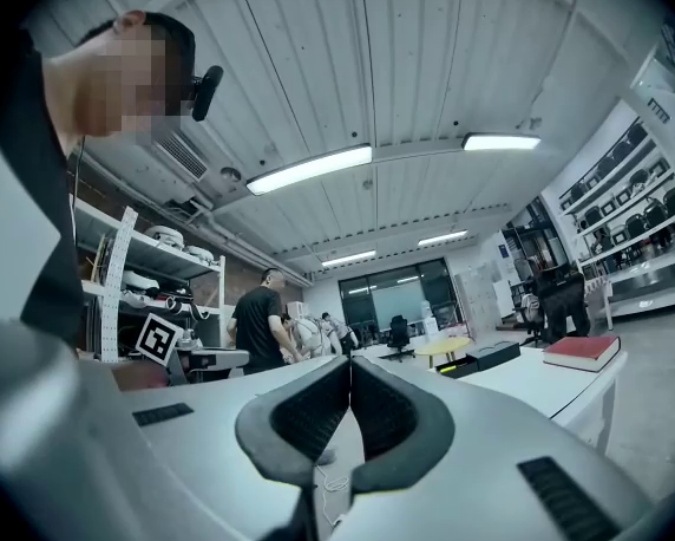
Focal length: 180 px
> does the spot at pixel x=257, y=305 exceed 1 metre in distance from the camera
Yes
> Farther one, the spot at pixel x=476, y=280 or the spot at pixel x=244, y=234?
The spot at pixel x=476, y=280.
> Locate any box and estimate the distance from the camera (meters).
x=492, y=353, 0.61 metres
